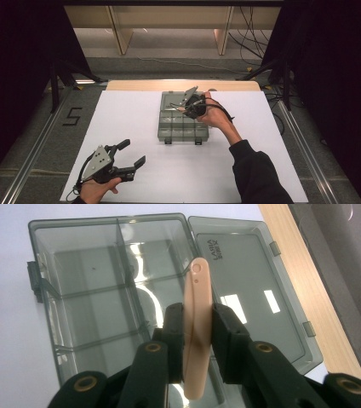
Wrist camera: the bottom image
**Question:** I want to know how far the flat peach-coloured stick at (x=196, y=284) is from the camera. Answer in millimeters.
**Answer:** around 83 millimeters

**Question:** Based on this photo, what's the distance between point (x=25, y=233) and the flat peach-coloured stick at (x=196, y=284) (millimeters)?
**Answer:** around 186 millimeters

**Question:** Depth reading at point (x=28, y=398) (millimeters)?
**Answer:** around 144 millimeters

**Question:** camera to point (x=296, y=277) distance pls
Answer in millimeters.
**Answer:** around 290 millimeters

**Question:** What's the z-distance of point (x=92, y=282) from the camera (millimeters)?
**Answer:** around 179 millimeters

